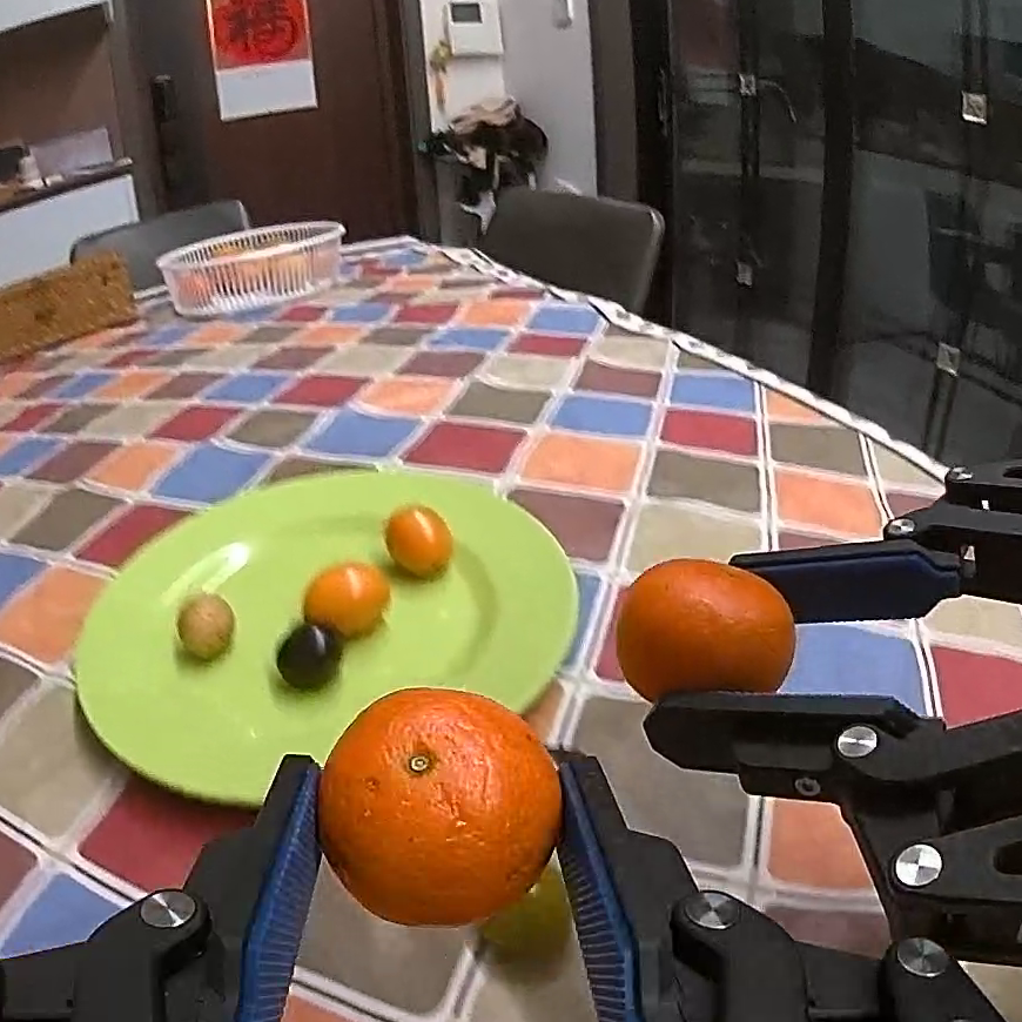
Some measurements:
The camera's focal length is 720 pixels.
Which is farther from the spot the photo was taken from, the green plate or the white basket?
The white basket.

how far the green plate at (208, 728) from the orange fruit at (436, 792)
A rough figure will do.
~7 inches.

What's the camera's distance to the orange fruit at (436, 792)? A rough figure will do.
~4 inches.

